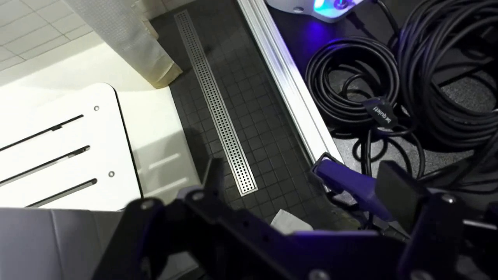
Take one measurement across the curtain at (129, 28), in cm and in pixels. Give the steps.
Real span ≈ 13.3 cm
Edge pixels: (112, 47), (140, 18)
Apparent span = √((140 − 112)² + (47 − 18)²) = 40 px
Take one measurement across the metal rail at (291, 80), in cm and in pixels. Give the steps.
Real span ≈ 2.9 cm
Edge pixels: (278, 87), (301, 76)
Apparent span = √((301 − 278)² + (87 − 76)²) = 25 px
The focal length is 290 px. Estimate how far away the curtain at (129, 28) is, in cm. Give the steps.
Depth = focal length × real span / apparent span = 290 × 13.3 / 40 = 96.4 cm
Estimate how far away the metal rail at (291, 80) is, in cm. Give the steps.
Depth = focal length × real span / apparent span = 290 × 2.9 / 25 = 33.6 cm
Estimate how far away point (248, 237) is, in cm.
8.5
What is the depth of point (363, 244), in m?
0.092
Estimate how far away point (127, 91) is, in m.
1.274
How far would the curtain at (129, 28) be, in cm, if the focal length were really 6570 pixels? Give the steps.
Depth = focal length × real span / apparent span = 6570 × 13.3 / 40 = 2184.5 cm
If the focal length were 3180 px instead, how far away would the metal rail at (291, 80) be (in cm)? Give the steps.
Depth = focal length × real span / apparent span = 3180 × 2.9 / 25 = 368.9 cm
